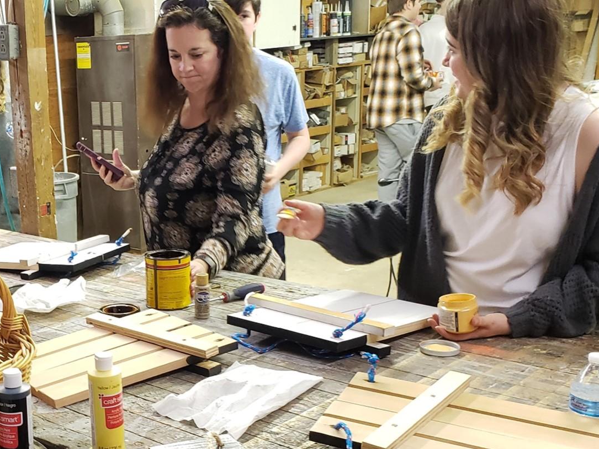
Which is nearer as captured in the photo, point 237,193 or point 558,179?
point 558,179

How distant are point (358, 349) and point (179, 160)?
91 centimetres

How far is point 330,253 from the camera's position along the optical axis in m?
2.05

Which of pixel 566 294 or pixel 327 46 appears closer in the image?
pixel 566 294

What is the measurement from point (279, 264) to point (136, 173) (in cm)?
58

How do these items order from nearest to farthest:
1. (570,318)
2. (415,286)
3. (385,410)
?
(385,410)
(570,318)
(415,286)

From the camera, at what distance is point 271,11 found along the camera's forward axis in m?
5.84

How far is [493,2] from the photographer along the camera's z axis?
1.74 metres

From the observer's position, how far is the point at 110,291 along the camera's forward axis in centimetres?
212

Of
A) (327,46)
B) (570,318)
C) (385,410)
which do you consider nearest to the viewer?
(385,410)

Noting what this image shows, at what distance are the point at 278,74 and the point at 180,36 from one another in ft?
3.18

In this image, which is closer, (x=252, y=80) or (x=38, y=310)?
(x=38, y=310)

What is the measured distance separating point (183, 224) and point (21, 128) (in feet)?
3.14

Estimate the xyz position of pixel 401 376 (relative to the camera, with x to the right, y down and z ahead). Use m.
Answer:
(0.21, 0.31, 1.53)

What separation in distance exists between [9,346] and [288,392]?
0.51 metres

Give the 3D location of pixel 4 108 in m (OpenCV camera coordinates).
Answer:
(-1.28, -0.51, 3.26)

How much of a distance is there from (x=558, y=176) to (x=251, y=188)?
2.83ft

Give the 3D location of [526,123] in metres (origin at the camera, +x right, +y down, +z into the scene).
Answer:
(0.53, -0.24, 1.77)

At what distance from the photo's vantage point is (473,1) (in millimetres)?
1761

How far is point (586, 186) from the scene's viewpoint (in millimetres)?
1706

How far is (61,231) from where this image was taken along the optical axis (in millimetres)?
4259

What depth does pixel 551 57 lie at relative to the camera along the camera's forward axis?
1780mm

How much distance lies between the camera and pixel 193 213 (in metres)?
2.23
